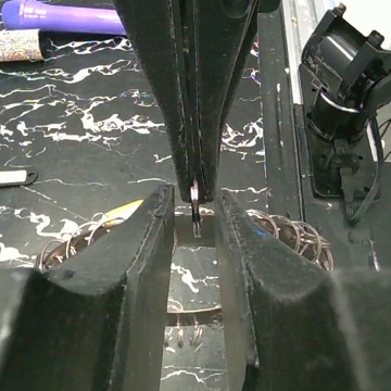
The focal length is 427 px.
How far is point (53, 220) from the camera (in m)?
0.433
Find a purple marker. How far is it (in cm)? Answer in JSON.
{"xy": [65, 16], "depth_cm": 57.4}
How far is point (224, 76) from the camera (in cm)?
13.0
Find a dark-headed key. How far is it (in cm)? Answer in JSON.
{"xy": [11, 177], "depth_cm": 45.7}
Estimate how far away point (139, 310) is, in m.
0.078
